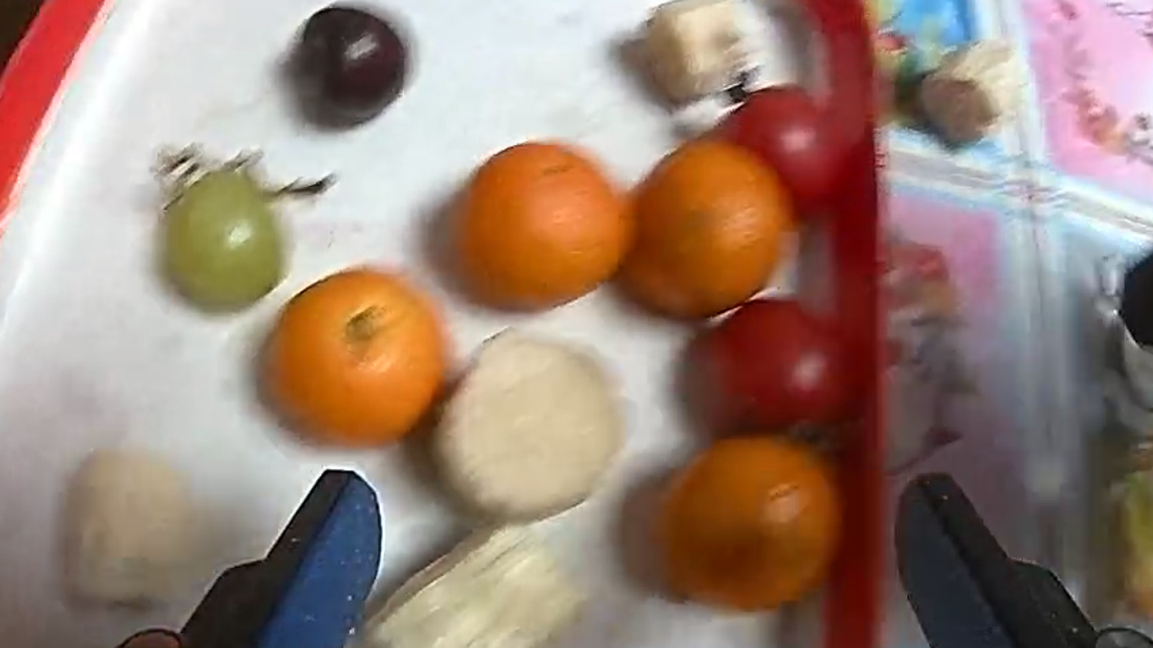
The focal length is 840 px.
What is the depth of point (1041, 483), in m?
0.19
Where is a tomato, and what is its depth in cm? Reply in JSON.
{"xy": [771, 361], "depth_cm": 16.2}
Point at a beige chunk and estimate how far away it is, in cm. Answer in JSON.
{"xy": [461, 636], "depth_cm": 12.6}
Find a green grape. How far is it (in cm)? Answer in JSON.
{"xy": [221, 227], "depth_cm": 15.0}
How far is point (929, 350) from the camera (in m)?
0.20
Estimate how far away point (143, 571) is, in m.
0.12
